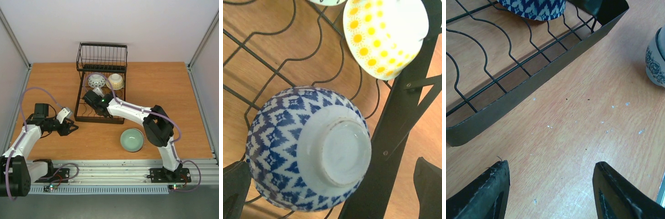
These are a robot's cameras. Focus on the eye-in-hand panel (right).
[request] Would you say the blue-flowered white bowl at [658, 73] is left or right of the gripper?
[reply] Right for the blue-flowered white bowl at [658, 73].
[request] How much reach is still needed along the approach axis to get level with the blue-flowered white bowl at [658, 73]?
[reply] 8in along the approach axis.
